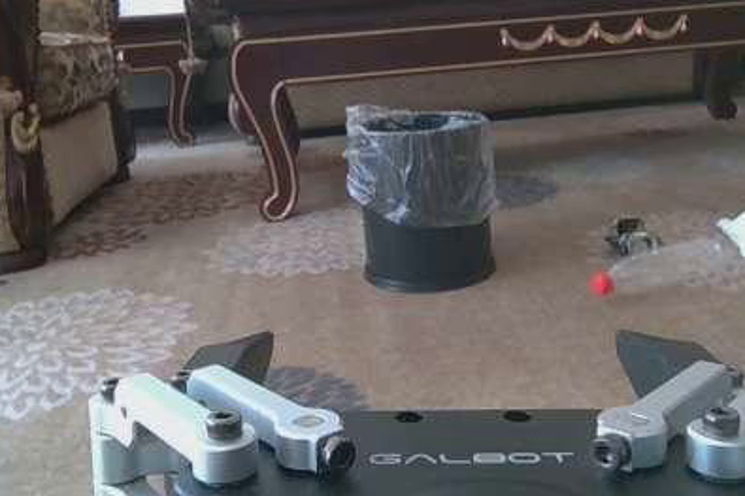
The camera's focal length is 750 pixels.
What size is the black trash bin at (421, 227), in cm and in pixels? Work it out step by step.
True size ≈ 29.5 cm
Edges: (421, 114), (421, 291)
Size in pixels = 291 - 114 = 177 px
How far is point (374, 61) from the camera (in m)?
1.644
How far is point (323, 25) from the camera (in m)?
1.607
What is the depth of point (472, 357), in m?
0.944
